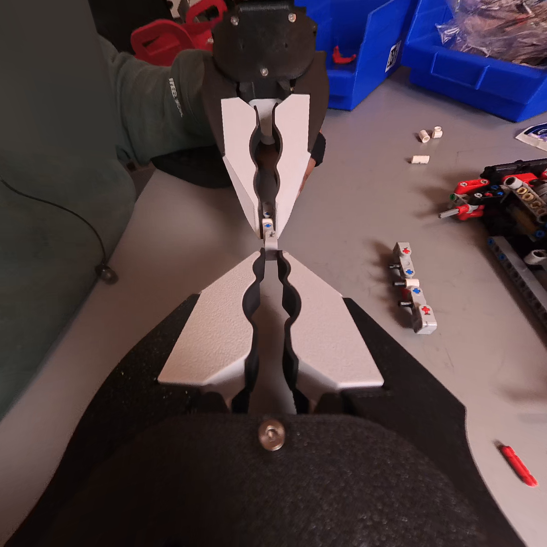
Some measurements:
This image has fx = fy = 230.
- distance camera to pixel [502, 136]: 26.7 centimetres.
- pixel [20, 297] range from camera: 17.4 centimetres.
- measured depth of pixel [16, 298]: 17.3 centimetres.
- distance from camera to pixel [184, 8]: 339.8 centimetres.
